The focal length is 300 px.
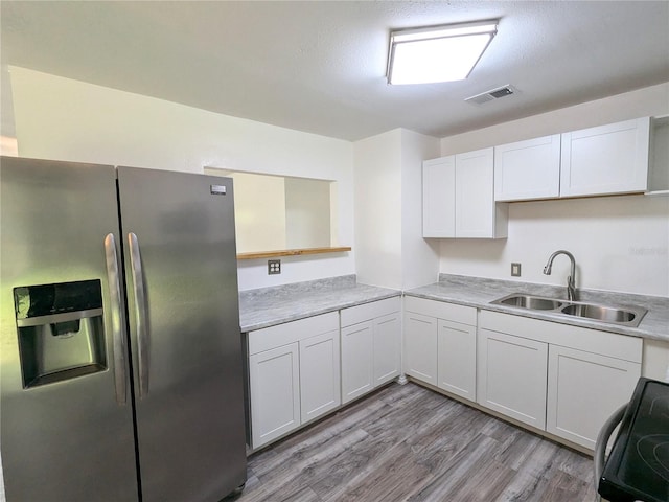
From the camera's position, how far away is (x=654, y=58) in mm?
1638

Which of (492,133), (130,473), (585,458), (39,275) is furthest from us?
(492,133)

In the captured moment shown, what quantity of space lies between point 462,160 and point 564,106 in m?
0.78

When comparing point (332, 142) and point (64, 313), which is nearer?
point (64, 313)

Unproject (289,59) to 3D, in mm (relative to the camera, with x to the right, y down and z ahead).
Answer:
(-234, -986, 1566)

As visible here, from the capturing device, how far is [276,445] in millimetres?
2072

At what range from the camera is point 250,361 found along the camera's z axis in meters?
1.85

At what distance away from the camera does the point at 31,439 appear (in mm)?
1103

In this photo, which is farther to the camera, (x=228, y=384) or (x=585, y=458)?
(x=585, y=458)

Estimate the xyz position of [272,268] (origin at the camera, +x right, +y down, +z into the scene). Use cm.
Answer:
(-53, 15, 259)

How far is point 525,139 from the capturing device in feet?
8.39

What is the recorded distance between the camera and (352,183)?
10.4 ft

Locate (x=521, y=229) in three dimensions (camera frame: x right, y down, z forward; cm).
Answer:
(161, -19, 263)

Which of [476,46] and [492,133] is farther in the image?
[492,133]

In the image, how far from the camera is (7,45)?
1.40 metres

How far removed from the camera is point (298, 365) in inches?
82.3

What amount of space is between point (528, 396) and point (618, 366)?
574mm

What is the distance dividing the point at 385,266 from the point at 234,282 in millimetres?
1661

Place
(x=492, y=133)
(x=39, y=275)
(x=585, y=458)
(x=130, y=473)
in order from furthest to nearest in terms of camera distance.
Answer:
(x=492, y=133) → (x=585, y=458) → (x=130, y=473) → (x=39, y=275)

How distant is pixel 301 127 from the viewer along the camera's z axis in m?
2.61

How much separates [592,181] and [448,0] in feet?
5.23

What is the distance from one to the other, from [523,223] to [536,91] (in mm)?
1056

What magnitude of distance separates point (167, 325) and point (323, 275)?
5.63ft
